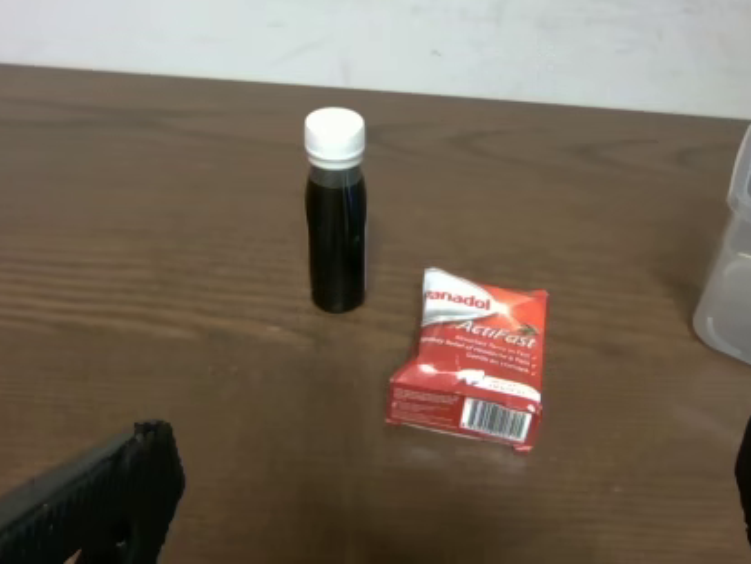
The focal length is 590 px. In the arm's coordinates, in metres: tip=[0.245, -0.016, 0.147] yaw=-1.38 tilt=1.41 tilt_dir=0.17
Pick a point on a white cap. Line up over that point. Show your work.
White cap: pixel (334, 126)
Where the gripper would land: below the image
Offset right in the image ≈ -0.048 m
Offset up in the image ≈ 0.210 m
Image right, in the arm's axes = (cos(yaw), sin(yaw)) = (cos(-1.38), sin(-1.38)) = (0.190, -0.982)
Image up, in the arm's axes = (-sin(yaw), cos(yaw)) = (0.982, 0.190)
Move = offset right × image right + offset up × image up = -0.048 × (0.190, -0.982) + 0.210 × (0.982, 0.190) = (0.197, 0.087) m
Target = tip + move = (0.245, -0.016) + (0.197, 0.087) = (0.442, 0.071) m
Length of the move = √(0.197² + 0.087²) = 0.215 m
Lined up before the move (within 0.02 m)? 0.215 ≥ 0.02, so no
